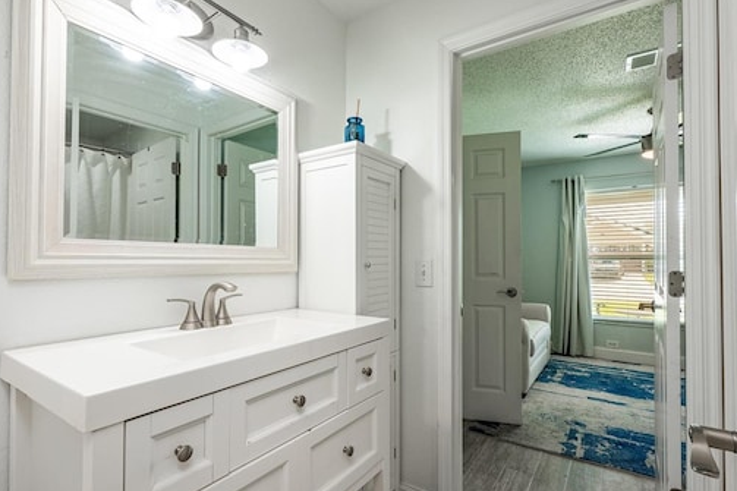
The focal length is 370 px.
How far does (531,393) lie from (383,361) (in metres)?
2.67

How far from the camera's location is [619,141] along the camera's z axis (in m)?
4.11

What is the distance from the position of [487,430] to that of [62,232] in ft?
8.79

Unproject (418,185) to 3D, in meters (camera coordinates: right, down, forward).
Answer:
(0.24, -0.29, 1.80)

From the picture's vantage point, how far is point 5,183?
93cm

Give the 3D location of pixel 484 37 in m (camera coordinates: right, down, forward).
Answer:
(0.51, -0.91, 1.66)

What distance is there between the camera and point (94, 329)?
1061mm

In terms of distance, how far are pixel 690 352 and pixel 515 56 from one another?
6.66 feet

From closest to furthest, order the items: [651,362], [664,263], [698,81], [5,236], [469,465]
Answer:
[5,236], [698,81], [664,263], [469,465], [651,362]

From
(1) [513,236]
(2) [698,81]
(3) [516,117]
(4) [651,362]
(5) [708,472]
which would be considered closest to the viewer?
(5) [708,472]

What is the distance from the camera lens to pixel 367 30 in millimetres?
2021

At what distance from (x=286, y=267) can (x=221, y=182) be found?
1.48 ft

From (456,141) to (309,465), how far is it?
1.46m

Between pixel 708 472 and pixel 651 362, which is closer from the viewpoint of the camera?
pixel 708 472

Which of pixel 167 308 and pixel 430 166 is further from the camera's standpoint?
pixel 430 166

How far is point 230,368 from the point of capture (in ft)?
2.66

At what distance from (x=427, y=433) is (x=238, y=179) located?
1.42 meters

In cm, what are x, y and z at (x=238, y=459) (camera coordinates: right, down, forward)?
(-30, 49, 82)

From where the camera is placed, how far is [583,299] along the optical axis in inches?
186

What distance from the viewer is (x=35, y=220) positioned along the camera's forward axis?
0.96 metres

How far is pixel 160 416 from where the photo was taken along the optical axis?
2.26ft

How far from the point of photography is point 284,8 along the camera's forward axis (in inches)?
68.3

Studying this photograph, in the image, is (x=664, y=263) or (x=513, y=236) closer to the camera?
(x=664, y=263)
